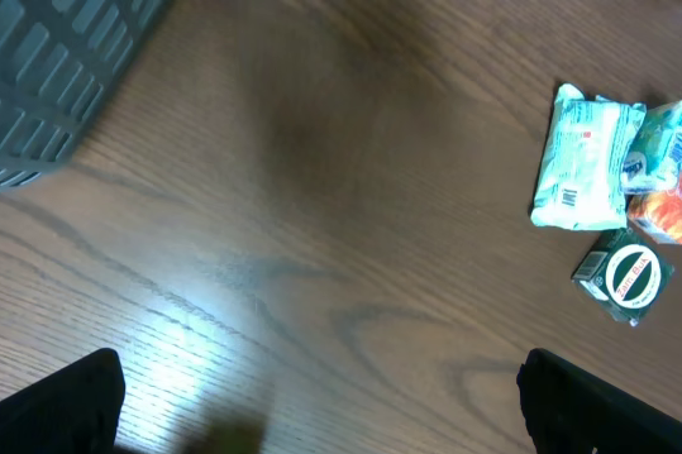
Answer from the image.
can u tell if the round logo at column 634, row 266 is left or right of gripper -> right
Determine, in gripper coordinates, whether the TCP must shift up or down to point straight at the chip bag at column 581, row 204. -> down
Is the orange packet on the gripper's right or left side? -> right
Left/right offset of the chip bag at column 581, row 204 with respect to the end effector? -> 222 mm to the right
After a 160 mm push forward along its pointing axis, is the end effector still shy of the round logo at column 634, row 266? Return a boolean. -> true
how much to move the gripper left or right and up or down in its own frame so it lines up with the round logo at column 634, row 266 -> 277 mm to the right, then 114 mm down
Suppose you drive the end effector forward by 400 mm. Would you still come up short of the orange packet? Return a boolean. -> false
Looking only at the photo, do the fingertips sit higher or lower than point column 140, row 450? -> higher
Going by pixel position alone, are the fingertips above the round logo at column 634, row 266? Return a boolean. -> false
